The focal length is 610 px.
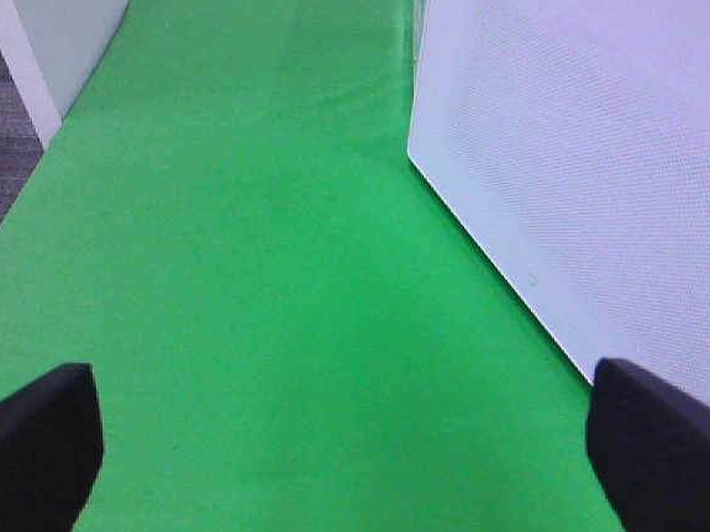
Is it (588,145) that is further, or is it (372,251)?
(372,251)

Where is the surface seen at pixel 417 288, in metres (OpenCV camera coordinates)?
(0.049, 0.017, 0.479)

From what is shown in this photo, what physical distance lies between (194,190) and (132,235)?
69 mm

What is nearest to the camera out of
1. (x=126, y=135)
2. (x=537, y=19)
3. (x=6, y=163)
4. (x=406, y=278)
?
(x=537, y=19)

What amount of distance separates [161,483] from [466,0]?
37.1 centimetres

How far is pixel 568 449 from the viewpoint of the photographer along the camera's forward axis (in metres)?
0.40

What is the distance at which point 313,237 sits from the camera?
0.51 metres

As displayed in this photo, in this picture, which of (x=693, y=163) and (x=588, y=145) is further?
(x=588, y=145)

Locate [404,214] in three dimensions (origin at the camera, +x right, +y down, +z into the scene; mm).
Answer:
(43, -45, 530)

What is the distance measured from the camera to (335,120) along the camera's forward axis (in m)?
0.61

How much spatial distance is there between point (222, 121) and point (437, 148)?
22.6cm

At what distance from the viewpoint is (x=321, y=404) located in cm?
41.4

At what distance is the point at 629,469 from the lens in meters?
0.11

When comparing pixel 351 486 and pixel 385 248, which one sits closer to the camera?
pixel 351 486

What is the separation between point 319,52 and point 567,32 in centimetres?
40.4

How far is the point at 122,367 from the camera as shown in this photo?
0.43 m

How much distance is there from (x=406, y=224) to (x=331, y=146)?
0.12 meters

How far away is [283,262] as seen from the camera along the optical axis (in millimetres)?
492

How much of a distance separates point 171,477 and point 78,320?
146mm

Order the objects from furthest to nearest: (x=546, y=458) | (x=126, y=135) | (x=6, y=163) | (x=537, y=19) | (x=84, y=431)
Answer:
(x=6, y=163) > (x=126, y=135) > (x=546, y=458) > (x=537, y=19) > (x=84, y=431)

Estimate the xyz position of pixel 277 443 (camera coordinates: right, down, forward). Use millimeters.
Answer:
(-50, 114, 396)

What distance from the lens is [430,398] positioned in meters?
0.42

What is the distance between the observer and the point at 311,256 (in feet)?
1.63
